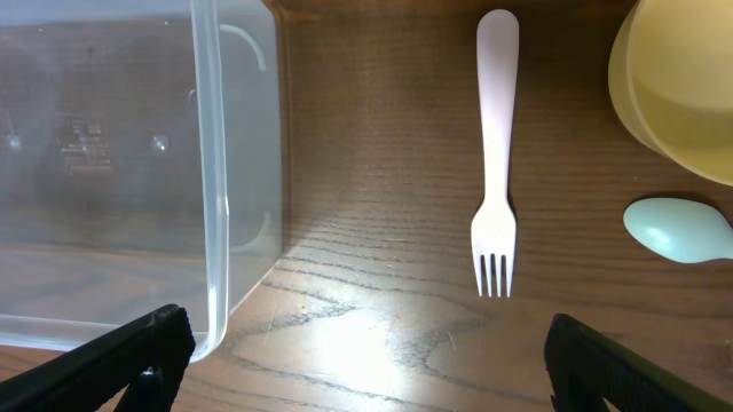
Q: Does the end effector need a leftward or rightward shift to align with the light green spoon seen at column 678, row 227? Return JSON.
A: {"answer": "right"}
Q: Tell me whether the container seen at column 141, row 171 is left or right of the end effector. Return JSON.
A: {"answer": "left"}
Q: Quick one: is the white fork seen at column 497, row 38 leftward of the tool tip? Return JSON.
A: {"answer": false}
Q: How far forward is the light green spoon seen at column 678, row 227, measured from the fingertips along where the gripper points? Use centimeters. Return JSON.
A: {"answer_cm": 10.6}
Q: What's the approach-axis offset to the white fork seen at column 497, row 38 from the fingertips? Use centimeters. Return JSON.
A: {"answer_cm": 15.2}
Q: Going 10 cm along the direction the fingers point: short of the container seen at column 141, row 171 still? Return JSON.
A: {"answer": true}
